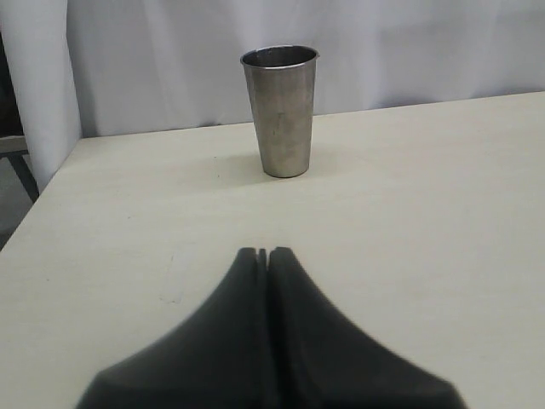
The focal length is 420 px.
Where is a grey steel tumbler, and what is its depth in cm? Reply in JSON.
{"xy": [281, 72], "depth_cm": 44.0}
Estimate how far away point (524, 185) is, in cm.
46.5
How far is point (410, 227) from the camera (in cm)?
41.6
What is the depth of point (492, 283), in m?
0.346
